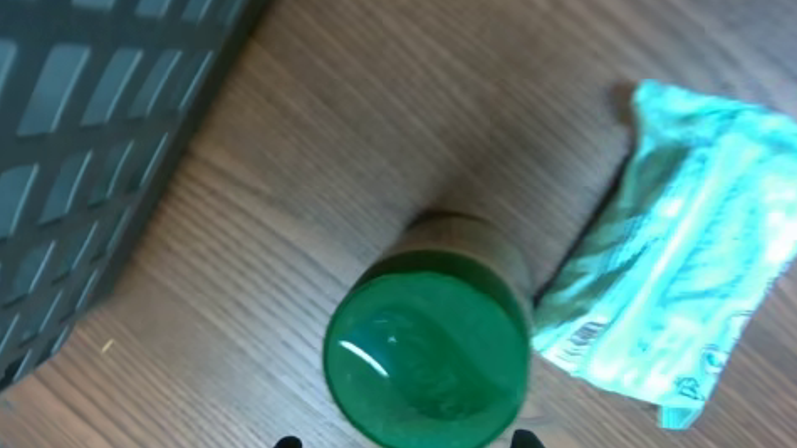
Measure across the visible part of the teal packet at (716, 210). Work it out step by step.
Physical span ≈ 11.6 cm
Edge pixels: (625, 394), (767, 111)
Span in pixels = √((767 − 625)² + (394 − 111)²) = 317 px
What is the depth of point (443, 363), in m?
0.169
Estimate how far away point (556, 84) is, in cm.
21.4
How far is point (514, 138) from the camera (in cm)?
22.4
